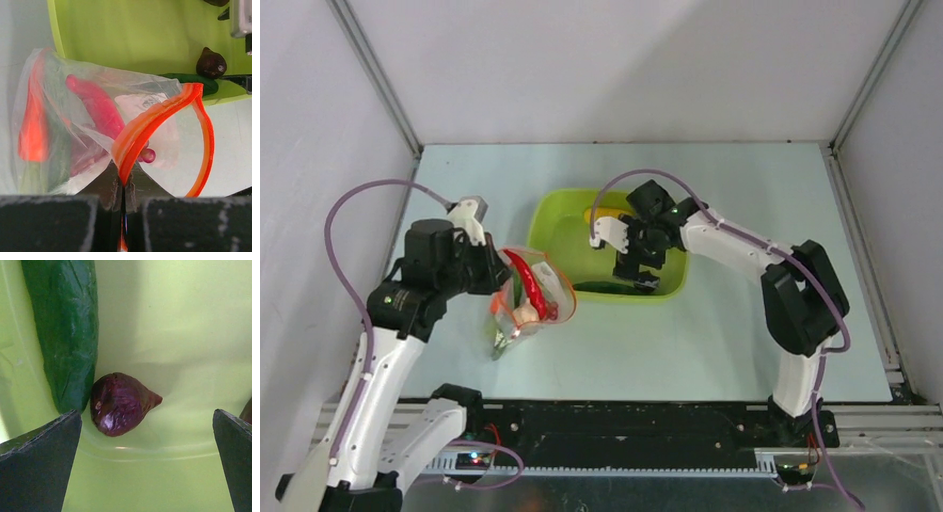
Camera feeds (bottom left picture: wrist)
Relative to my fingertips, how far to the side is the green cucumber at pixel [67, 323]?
left: 50 millimeters
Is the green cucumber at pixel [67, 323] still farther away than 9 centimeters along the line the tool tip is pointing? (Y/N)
N
